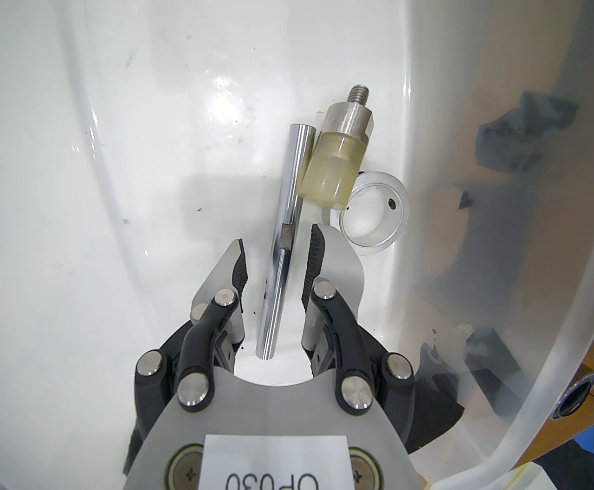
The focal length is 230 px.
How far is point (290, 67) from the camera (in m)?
0.114
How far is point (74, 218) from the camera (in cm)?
12.6
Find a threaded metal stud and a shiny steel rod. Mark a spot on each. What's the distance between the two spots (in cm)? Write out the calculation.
Threaded metal stud: at (337, 153), depth ≈ 10.8 cm
Shiny steel rod: at (283, 231), depth ≈ 13.4 cm
Difference across the image ≈ 4.6 cm
Depth difference = 13.4 - 10.8 = 2.6 cm
Distance = √(difference across the image² + depth difference²) = √(4.6² + 2.6²) = 5.3 cm
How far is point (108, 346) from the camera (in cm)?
15.6
